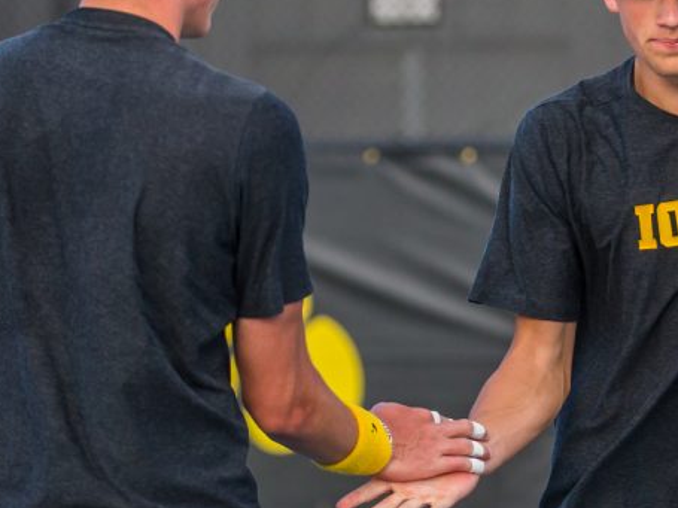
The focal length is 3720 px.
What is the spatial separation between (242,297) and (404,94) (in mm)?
8744

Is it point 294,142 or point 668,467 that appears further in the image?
point 668,467

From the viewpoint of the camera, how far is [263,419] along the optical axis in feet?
18.8

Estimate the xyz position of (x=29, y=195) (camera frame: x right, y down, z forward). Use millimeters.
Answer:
(-436, -82, 5252)

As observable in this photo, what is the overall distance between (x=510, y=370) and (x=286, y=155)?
166 cm

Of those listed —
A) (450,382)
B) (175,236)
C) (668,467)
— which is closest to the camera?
(175,236)

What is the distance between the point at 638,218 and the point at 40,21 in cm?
788

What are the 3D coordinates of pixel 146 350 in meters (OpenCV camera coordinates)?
(-0.27, 0.13, 5.20)

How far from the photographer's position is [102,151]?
519 centimetres

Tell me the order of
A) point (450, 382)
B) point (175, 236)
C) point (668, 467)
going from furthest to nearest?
point (450, 382)
point (668, 467)
point (175, 236)

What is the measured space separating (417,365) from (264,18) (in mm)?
1455

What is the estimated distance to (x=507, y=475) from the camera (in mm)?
14003

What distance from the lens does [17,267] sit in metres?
5.27

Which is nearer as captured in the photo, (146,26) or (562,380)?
(146,26)

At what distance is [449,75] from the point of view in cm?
1407

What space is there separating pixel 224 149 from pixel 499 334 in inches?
348

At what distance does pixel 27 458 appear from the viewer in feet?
17.4

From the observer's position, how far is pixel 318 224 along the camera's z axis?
1413 cm

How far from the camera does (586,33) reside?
13957mm

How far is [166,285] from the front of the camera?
5.22 metres

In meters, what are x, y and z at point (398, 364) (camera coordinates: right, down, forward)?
(0.23, 0.42, 14.09)

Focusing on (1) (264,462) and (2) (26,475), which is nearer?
(2) (26,475)

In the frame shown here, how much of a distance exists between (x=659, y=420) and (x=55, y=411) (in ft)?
5.33
